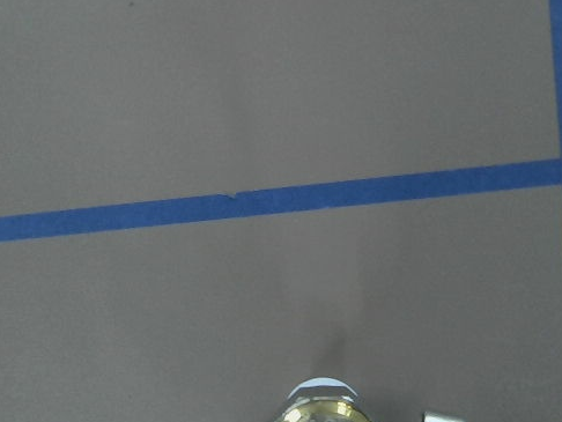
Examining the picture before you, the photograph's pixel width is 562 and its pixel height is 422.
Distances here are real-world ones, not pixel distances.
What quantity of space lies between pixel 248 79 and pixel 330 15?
4.0 cm

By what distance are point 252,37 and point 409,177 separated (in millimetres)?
82

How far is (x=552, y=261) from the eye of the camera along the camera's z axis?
0.21m

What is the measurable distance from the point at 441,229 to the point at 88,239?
141mm

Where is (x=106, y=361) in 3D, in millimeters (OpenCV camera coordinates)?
(-71, 61, 218)

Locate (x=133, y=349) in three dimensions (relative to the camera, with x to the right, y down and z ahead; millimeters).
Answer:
(-60, 56, 218)

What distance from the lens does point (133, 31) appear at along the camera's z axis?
0.702 feet

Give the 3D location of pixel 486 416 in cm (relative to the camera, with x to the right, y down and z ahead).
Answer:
(8.2, 8.3, 21.1)

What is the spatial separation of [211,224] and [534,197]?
127 millimetres

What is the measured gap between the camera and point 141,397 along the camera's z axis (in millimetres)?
218

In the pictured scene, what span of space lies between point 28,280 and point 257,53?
0.13 meters

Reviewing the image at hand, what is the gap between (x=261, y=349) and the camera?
21.5 cm

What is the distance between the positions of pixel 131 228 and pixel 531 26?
17.5 centimetres

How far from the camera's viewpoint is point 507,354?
0.21m

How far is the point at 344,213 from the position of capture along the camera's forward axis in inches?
8.32

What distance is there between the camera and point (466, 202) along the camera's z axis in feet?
0.69

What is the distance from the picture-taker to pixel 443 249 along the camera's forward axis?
21.0 cm

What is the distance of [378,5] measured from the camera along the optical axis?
0.21 metres
